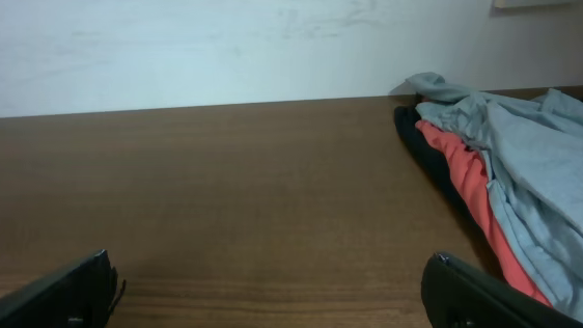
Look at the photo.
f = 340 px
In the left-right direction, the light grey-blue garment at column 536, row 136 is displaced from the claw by two hundred seventy-eight millimetres to the right.
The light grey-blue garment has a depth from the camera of three hundred forty-seven millimetres.
